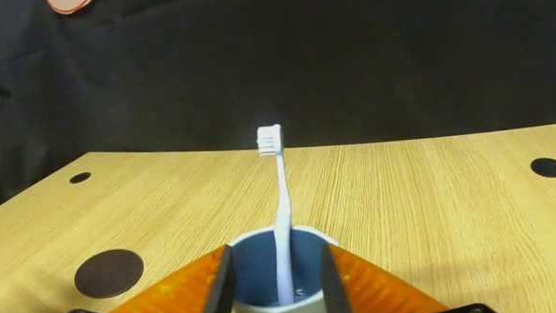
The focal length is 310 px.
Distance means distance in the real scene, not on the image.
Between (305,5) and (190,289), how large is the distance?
0.386m

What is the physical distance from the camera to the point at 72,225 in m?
0.395

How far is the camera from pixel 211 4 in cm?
38.6

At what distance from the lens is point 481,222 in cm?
25.6

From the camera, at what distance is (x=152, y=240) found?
349mm

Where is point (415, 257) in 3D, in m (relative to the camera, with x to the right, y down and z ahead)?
(0.125, 0.108, 0.247)

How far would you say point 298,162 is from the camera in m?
0.478

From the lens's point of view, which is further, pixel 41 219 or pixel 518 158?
pixel 41 219

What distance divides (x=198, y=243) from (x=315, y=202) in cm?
15.0

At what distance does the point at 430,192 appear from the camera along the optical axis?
1.075ft

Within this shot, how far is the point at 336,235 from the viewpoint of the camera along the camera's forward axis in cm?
30.7

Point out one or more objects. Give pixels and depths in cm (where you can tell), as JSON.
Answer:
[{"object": "toothbrush", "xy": [280, 217]}, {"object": "coaster", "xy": [108, 272], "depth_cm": 29.2}]

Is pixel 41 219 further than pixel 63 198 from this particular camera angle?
No

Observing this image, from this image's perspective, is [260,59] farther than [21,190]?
No

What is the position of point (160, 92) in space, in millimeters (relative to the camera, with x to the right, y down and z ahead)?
(-218, -129, 523)

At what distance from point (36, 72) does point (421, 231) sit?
35.61 inches

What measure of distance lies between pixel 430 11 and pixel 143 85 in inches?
19.76

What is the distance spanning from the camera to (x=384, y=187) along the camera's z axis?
36.4 cm
